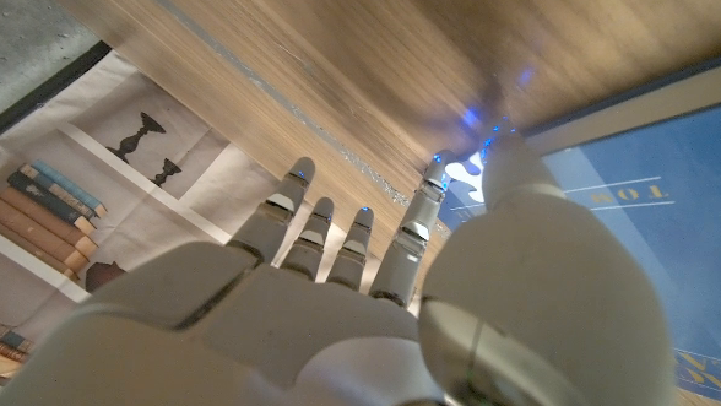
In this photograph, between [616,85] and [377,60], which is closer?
[616,85]

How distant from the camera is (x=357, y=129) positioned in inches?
9.05

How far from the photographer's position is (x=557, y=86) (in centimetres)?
11.4

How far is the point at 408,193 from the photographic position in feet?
0.85

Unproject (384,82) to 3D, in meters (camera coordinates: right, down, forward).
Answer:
(0.015, -0.068, 0.172)

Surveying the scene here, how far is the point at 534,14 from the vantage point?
0.10 meters

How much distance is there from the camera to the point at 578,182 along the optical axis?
0.375ft

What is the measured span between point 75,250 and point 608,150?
24.12 inches

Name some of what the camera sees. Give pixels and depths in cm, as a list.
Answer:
- blue tray (640, 220): 11.0 cm

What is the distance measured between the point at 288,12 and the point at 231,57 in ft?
0.38

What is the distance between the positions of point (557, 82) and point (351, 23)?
0.11 m

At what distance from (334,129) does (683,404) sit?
0.43 m

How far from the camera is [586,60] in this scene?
0.334 ft

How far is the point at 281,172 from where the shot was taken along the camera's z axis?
1.498ft

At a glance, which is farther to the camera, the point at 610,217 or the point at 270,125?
the point at 270,125

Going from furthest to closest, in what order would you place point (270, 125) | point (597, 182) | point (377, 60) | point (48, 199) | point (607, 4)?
1. point (48, 199)
2. point (270, 125)
3. point (377, 60)
4. point (597, 182)
5. point (607, 4)

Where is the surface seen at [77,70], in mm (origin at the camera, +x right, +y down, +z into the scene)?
(-466, -201, 492)

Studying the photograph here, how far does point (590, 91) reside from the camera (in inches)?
4.26
